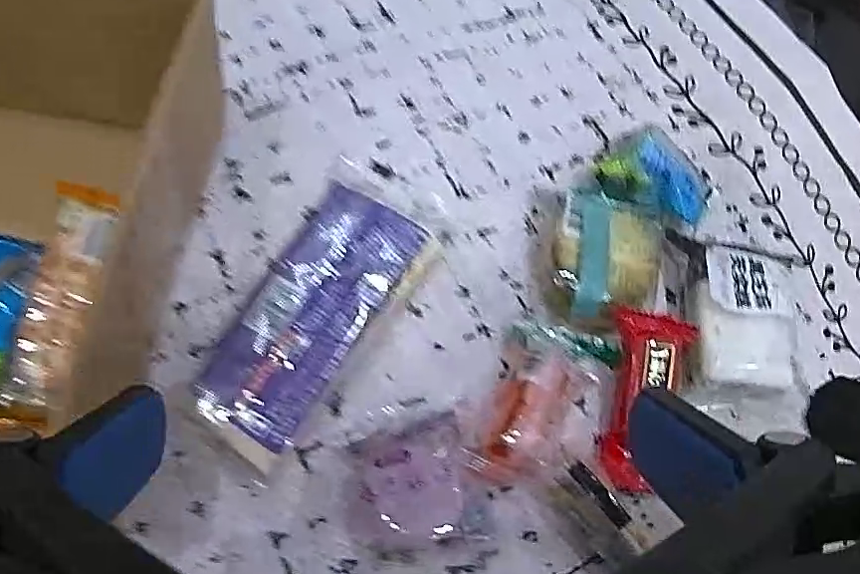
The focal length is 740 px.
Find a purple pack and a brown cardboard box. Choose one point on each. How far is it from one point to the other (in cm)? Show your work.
Purple pack: pixel (310, 301), depth ≈ 27.4 cm
Brown cardboard box: pixel (166, 18), depth ≈ 28.0 cm
Offset in the image plane ≈ 12.6 cm
Depth offset = 28.0 - 27.4 = 0.6 cm
Distance = √(offset in the image plane² + depth offset²) = √(12.6² + 0.6²) = 12.6 cm
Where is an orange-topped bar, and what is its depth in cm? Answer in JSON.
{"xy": [62, 288], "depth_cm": 25.5}
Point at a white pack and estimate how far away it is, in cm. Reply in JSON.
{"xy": [744, 318], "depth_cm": 29.0}
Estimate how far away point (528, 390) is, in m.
0.26
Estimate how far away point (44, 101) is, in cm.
32.2
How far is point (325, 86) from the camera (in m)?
0.36
